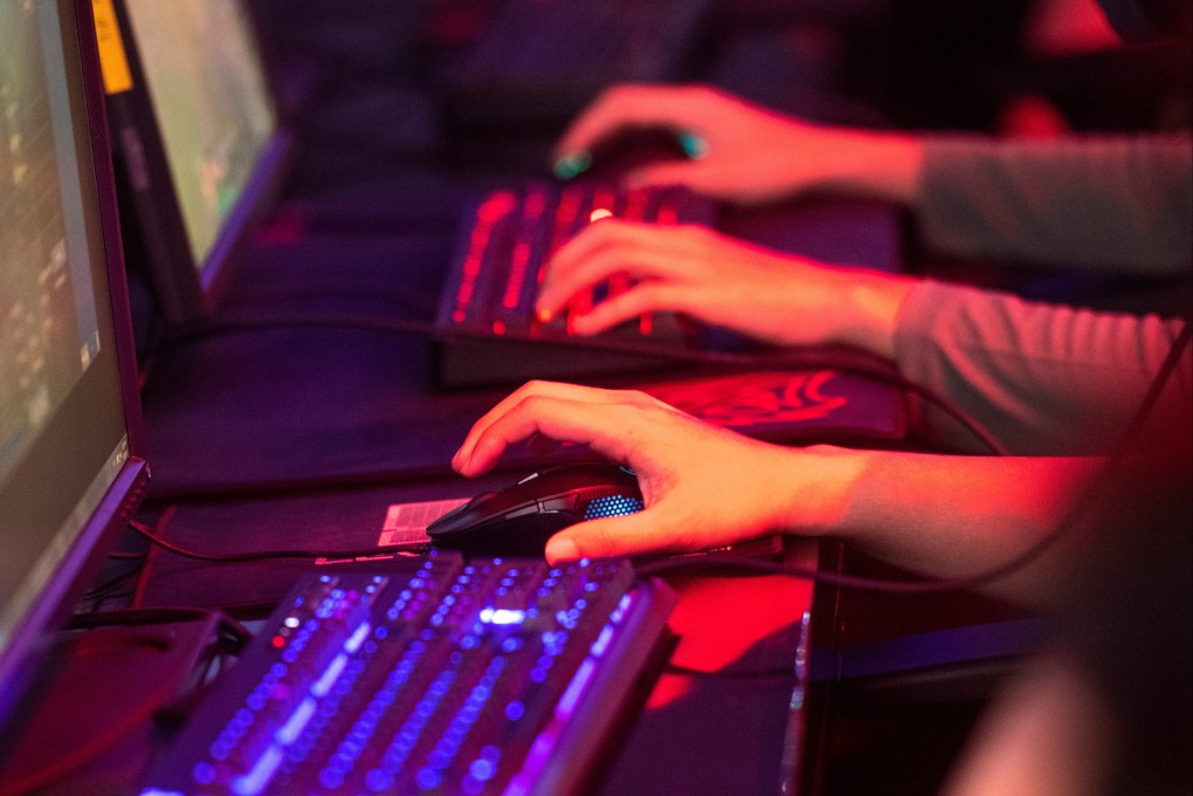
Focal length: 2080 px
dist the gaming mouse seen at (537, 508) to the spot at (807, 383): 25 centimeters
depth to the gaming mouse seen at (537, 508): 105 centimeters
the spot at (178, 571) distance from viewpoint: 110 centimeters
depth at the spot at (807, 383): 123 centimeters
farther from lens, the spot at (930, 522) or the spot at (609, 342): The spot at (609, 342)
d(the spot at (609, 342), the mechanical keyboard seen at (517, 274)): 11 centimeters
